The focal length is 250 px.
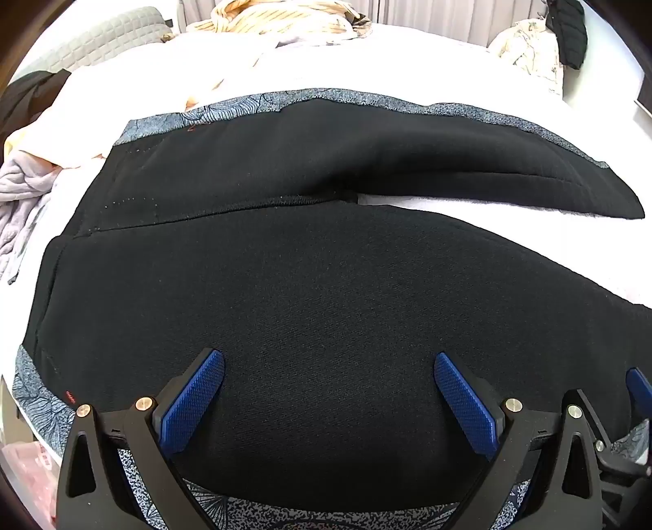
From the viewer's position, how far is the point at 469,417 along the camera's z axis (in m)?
0.08

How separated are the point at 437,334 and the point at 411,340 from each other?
15 mm

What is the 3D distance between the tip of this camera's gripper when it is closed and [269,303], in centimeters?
3.8

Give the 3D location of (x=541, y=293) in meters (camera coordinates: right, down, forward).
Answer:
(0.146, 0.010, 0.126)

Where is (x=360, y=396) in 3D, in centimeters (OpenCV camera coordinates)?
(1.5, 5.5, 11.0)

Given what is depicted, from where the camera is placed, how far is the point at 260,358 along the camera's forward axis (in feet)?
0.39

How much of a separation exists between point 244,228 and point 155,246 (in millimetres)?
74

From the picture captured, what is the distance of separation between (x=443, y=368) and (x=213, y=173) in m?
0.21

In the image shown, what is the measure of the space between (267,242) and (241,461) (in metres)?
0.13

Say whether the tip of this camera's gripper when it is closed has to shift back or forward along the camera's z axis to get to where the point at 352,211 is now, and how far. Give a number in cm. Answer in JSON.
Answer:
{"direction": "forward", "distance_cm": 3.0}

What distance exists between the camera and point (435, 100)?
23.8 cm

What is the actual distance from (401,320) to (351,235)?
5.9cm

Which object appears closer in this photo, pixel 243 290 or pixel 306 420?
pixel 306 420

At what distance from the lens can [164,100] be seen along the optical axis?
270 millimetres

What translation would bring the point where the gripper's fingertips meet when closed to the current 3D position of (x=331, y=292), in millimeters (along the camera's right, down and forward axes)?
(2, -28, 5)

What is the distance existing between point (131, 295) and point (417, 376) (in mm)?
189

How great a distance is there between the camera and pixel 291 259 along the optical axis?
146 mm

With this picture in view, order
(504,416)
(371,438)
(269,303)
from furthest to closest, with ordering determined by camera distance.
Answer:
(269,303) > (371,438) > (504,416)

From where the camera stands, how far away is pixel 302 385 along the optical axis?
0.371 feet

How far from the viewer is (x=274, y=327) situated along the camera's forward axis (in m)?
0.13

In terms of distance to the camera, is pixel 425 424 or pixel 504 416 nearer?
pixel 504 416

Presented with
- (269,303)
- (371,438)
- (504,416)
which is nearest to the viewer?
(504,416)

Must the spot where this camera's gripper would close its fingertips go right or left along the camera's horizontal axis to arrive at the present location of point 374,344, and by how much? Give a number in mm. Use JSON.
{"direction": "right", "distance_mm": 23}

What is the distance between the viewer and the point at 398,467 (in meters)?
0.09

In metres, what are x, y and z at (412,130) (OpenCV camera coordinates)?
(0.073, -0.129, 0.183)

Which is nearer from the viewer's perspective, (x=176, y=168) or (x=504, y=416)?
(x=504, y=416)

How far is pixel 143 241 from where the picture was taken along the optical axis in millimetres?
158
